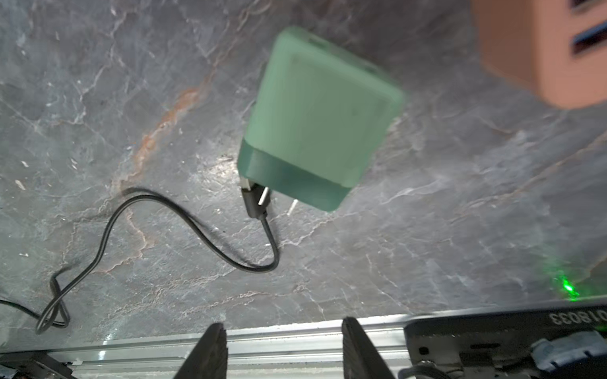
Question: How far away does point [131, 191] sit from the point where this was shot, in cm?
Answer: 13.8 centimeters

Question: How far away does the orange power strip seen at [568, 25] sit from the point where this was shot, in cm?
Answer: 6.3 centimeters

Question: How far away does the green charger seen at [315, 120] sit from the point where this was shot, in cm?
Answer: 8.1 centimeters

Question: How far away does point [483, 327] sit from the point where this was shot, in cm?
Answer: 16.7 centimeters

